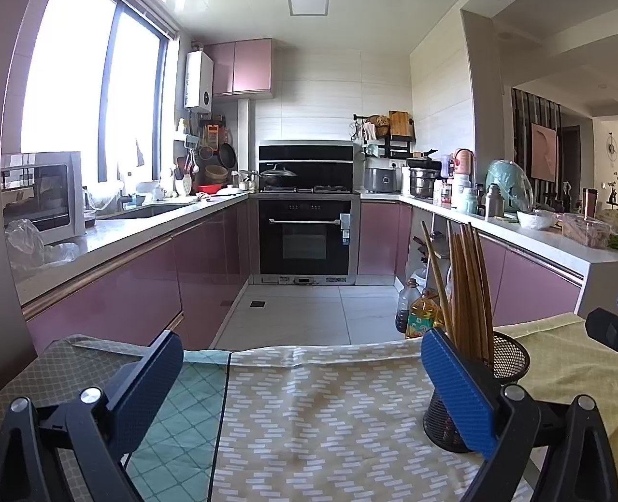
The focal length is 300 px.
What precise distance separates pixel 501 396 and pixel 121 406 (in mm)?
106

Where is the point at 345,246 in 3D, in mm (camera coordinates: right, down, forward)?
(305, -36, 2468)

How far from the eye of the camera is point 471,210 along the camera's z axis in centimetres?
136.7

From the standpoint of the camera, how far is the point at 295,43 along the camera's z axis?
239.9cm

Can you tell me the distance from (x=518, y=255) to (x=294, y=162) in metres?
2.173

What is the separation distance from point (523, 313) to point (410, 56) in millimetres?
2798

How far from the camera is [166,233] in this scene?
3.296 ft

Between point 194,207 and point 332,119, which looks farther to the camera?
point 332,119

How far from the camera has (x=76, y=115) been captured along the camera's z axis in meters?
1.069

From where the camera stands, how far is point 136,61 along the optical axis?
1.534 metres

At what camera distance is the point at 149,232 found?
33.59 inches

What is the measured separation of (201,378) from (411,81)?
3.176 m

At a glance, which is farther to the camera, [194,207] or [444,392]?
[194,207]

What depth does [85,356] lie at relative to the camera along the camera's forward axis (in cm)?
30.7

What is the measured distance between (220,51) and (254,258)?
2009mm

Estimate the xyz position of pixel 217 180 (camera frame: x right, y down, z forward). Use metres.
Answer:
(-0.837, -0.644, 2.581)

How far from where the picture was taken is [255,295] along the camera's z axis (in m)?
2.312

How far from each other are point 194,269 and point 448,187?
1617mm

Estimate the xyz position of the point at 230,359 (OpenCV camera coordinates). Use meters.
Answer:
(-0.098, 0.136, 0.348)

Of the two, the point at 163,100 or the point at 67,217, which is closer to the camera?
the point at 67,217

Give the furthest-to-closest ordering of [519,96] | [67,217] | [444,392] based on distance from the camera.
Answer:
[519,96] > [67,217] > [444,392]

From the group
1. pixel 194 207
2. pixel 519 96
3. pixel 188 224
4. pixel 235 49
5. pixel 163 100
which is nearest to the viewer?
pixel 188 224

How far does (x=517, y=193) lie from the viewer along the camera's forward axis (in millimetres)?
1391
